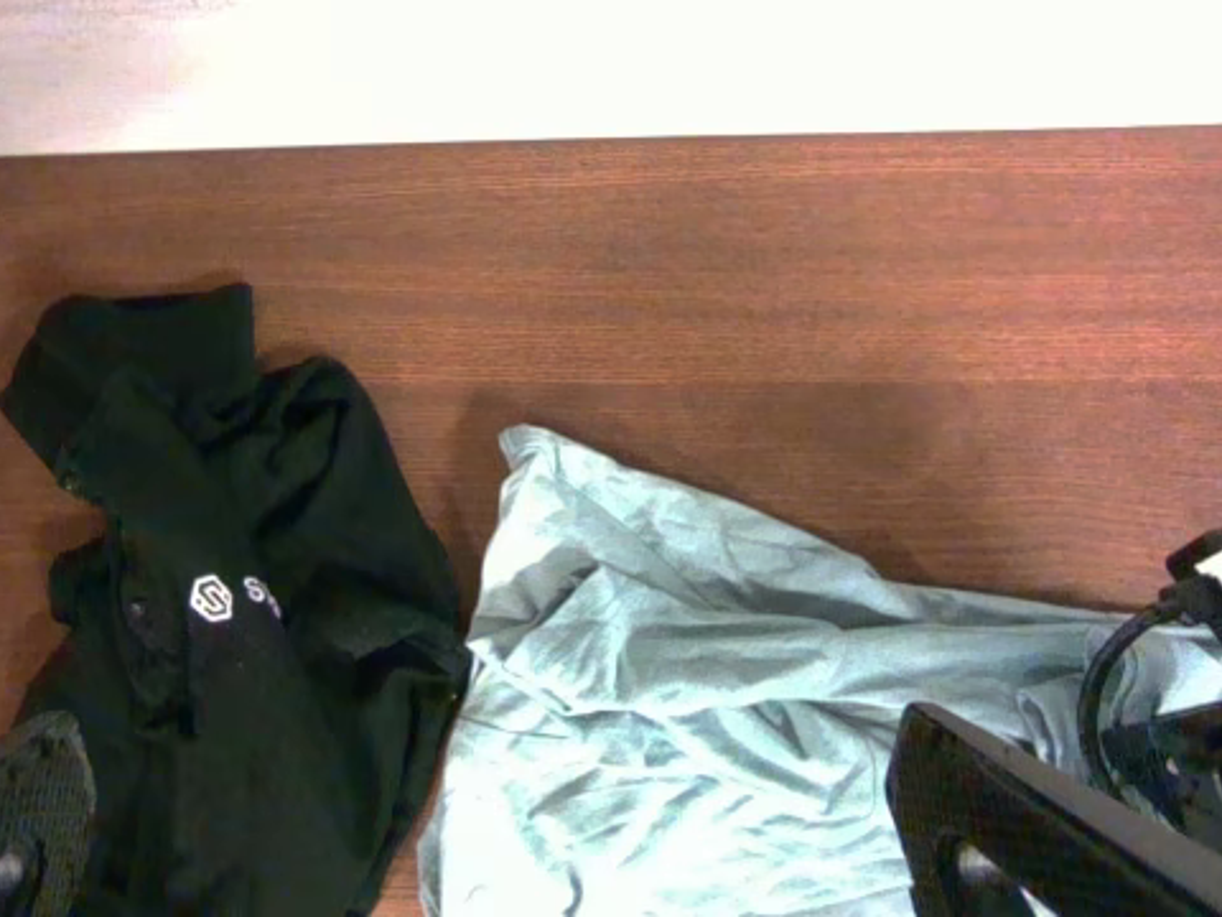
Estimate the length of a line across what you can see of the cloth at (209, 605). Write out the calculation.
Physical span ≈ 20.5 cm
Edges: (57, 617), (453, 588)
Span in the image = √((453 - 57)² + (617 - 588)²) = 397 px
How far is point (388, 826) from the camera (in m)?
0.40
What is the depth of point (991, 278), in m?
0.45
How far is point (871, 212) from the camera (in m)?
0.46
